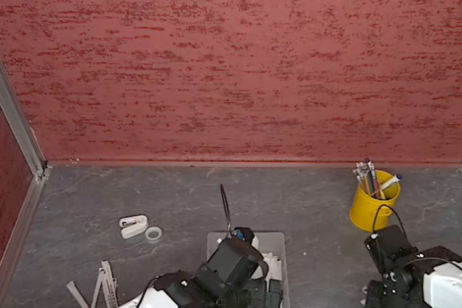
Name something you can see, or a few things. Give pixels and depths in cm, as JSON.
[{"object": "pens in yellow cup", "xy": [363, 171], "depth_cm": 97.7}]
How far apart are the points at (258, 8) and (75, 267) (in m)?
0.686
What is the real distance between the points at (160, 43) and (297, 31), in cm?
29.6
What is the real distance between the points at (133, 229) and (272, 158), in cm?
43.4
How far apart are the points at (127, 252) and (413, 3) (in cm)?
80.9
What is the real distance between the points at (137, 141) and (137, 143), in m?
0.015
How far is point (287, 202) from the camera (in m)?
1.152
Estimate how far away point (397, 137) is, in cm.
119.6
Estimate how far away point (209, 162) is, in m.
1.265
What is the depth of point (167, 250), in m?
1.064
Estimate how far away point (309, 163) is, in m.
1.273
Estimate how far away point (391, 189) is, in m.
1.057
